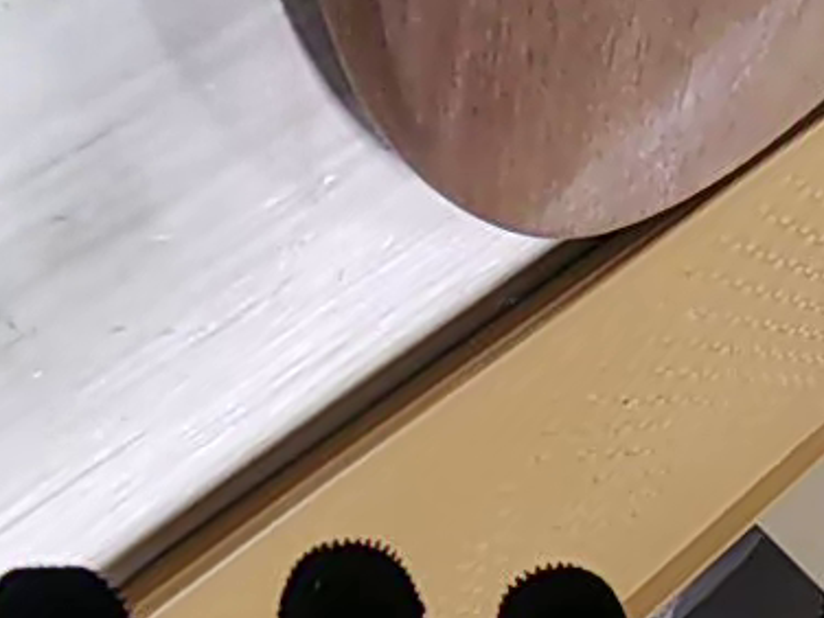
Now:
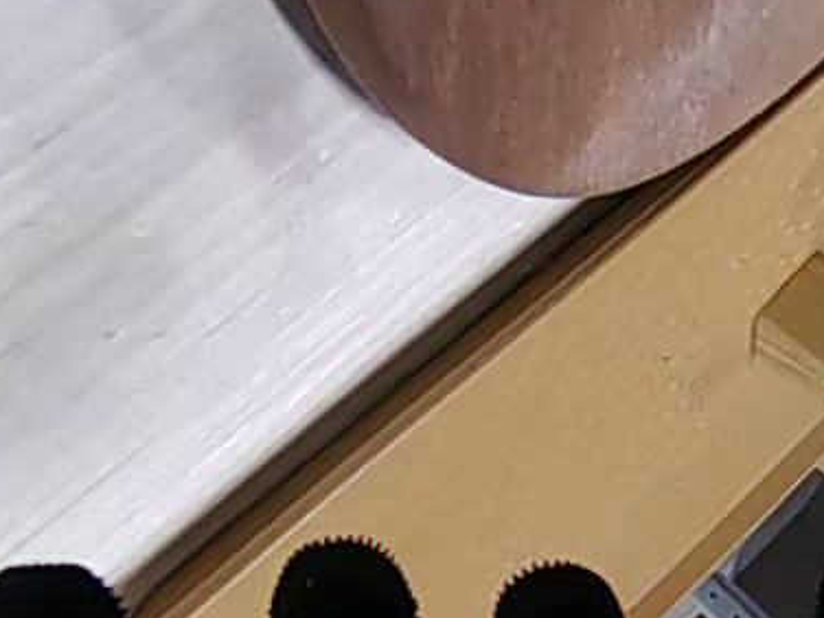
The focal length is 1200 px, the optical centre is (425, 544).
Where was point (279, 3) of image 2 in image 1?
[304, 41]
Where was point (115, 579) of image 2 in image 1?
[104, 568]
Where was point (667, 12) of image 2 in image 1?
[648, 77]
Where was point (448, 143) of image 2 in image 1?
[443, 178]
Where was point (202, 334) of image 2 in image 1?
[205, 336]
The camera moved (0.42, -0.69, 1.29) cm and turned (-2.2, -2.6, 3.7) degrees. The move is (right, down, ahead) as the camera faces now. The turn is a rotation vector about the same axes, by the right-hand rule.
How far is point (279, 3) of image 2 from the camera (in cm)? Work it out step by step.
Match in image 1: (304, 41)
Lens distortion: small
Corrected for the turn = (304, 41) rotated by (2.2, 2.6, -3.7) degrees = (323, -5)
Disparity in x = 323 - 279 = 44 px
Pixels from centre = 323 - 425 = -102 px
Depth = (focal length · move right - pixels from centre · move ahead) / disparity = (1200 · 0.42 - (-102) · 1.29) / 44 = (504 - (-131.58)) / 44 = 635.58 / 44 = 14.4 cm
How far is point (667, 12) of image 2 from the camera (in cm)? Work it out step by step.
Match in image 1: (648, 77)
Lens distortion: small
Corrected for the turn = (648, 77) rotated by (2.2, 2.6, -3.7) degrees = (676, 3)
Disparity in x = 676 - 667 = 9 px, too small to triangulate
Depth ≈ 17.2 cm
